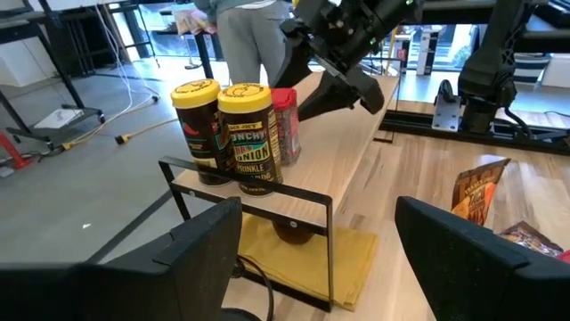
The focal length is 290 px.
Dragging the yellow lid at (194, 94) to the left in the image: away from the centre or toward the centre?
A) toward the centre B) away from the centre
B
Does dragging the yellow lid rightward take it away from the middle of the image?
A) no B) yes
A
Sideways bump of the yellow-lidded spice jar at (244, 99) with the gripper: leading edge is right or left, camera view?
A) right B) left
B
